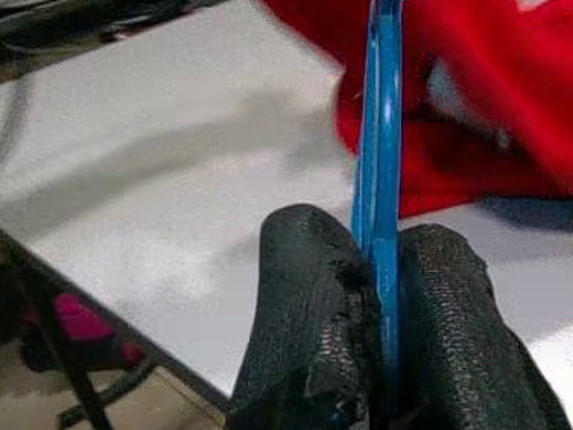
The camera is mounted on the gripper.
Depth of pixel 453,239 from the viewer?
8.3 cm.

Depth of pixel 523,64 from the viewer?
24.7 cm.

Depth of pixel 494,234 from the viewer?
30.1 cm.

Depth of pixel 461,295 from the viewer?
7.1 cm.

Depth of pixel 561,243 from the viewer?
28.7 cm.

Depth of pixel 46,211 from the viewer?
42.3 cm.

